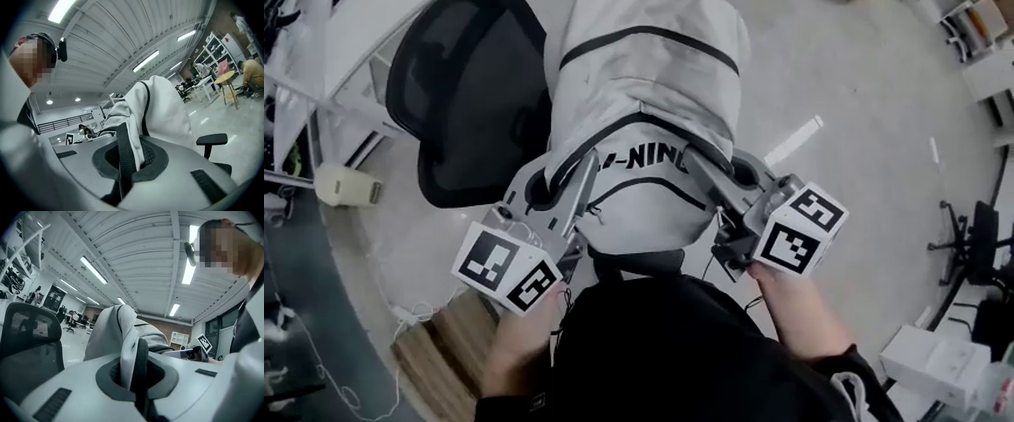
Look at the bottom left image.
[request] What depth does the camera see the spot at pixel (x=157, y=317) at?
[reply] about 4.22 metres
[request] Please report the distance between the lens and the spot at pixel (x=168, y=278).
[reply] about 1.72 metres
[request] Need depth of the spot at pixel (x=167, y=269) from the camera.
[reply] about 1.44 metres
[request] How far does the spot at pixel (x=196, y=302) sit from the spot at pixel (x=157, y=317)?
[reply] about 2.45 metres
